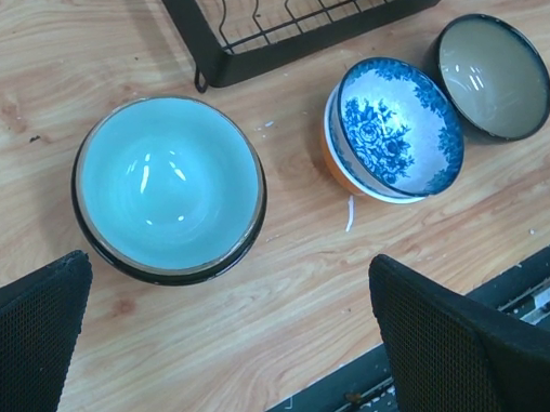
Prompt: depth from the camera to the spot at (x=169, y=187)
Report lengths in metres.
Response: roughly 0.33 metres

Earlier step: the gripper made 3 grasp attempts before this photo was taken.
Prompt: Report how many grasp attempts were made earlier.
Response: 3 attempts

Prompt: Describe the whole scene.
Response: Several bowls sit on a surface with a light wood grain, including a light blue one on the left and a blue-and-white patterned one towards the right. Part of a black wire rack or tray shows at the top. Two dark, textured gripper fingers reach in from the lower edges.

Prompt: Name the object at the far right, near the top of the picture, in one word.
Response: Bowl

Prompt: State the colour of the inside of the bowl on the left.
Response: Light blue

